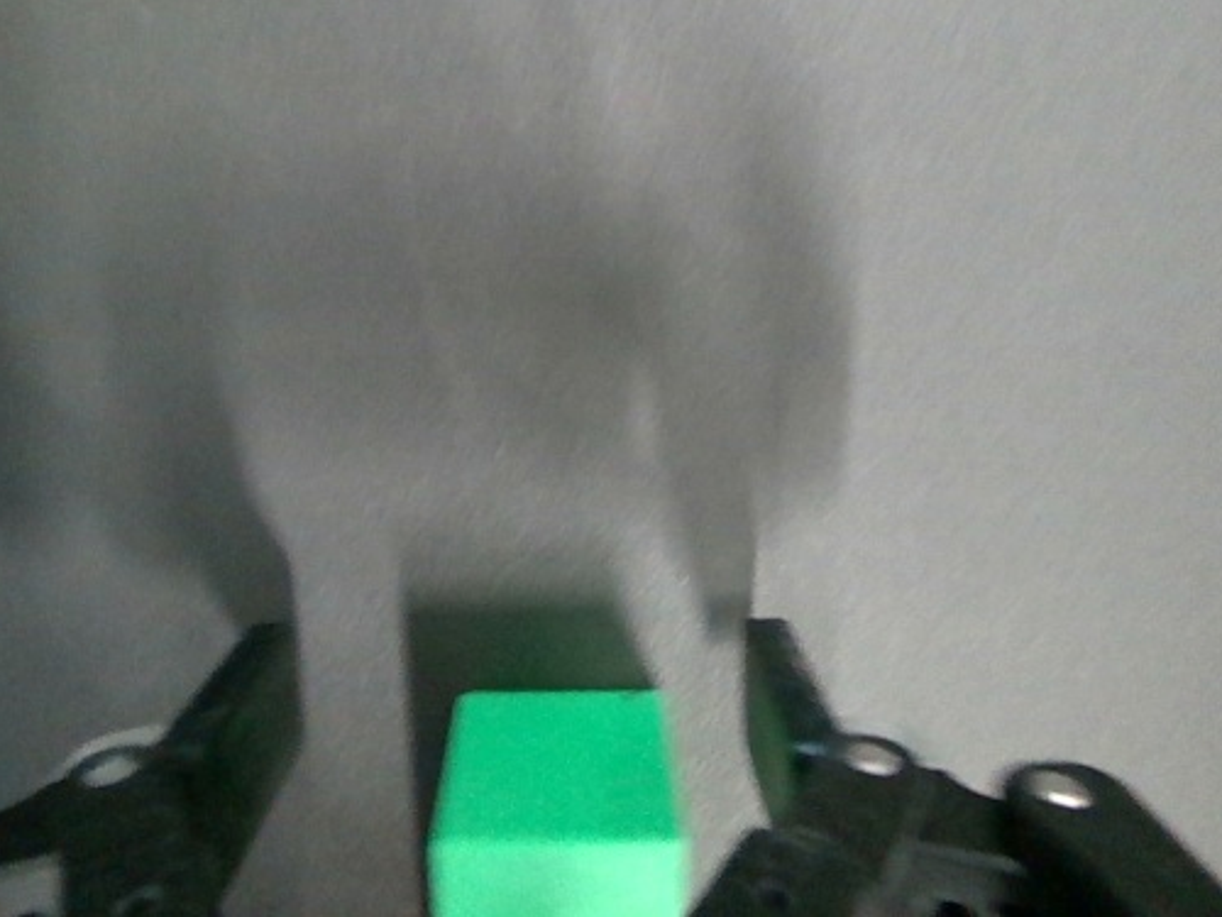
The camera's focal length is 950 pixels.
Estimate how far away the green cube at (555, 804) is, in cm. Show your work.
Physical size: about 3.5 cm
Endpoints: (438, 804), (678, 804)
Apparent size = 678 - 438 = 240 px
Distance = focal length * physical size / apparent size = 950 * 3.5 / 240 = 13.9 cm
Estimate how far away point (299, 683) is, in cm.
16.7
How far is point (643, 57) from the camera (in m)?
0.14
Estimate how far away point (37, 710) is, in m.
0.17
